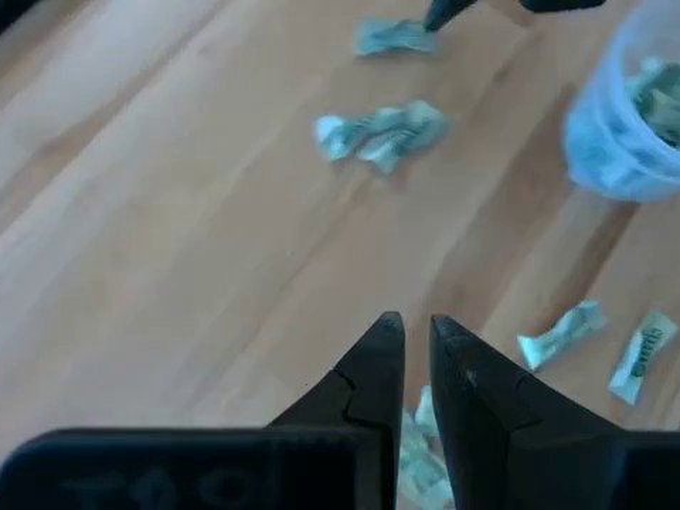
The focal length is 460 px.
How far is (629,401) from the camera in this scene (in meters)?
0.261

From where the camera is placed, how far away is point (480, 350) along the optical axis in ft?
0.273

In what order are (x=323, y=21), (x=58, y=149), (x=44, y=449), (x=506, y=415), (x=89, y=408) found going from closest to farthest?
1. (x=44, y=449)
2. (x=506, y=415)
3. (x=89, y=408)
4. (x=58, y=149)
5. (x=323, y=21)

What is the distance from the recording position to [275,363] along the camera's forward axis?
27.2 cm

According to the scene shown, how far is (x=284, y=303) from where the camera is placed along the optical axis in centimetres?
27.9

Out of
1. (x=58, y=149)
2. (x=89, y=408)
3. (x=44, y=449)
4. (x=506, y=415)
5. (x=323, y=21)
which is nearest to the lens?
(x=44, y=449)

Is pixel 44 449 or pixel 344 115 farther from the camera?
pixel 344 115

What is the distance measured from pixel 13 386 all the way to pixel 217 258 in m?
0.130

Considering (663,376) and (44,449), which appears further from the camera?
(663,376)

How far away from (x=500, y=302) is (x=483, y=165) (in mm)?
92

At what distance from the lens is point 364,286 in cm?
28.2

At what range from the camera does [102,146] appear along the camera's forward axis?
0.992 feet

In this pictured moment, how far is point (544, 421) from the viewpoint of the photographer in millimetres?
58

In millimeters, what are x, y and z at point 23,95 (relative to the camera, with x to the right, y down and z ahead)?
(-202, -102, 310)

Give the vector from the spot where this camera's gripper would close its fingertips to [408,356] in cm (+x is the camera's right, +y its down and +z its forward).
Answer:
(2.2, 4.1, 16.4)

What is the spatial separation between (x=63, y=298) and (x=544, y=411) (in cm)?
29.0

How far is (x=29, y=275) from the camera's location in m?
0.284

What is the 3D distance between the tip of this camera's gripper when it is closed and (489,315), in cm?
18.5

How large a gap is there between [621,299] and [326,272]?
0.189 metres

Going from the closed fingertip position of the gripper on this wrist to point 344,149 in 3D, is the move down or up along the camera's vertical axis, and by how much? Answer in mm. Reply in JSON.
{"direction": "up", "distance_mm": 88}

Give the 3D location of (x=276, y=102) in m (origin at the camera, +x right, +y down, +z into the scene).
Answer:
(-0.041, -0.101, 0.310)

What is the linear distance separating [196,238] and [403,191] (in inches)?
5.20

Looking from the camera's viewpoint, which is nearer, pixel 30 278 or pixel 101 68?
pixel 30 278

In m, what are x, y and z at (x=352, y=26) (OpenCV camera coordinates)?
(0.009, -0.161, 0.324)

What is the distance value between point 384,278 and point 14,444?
0.224m

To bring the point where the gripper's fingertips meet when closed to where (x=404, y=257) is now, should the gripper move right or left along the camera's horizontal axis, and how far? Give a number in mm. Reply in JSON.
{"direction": "right", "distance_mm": 21}

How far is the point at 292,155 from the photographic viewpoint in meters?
0.302
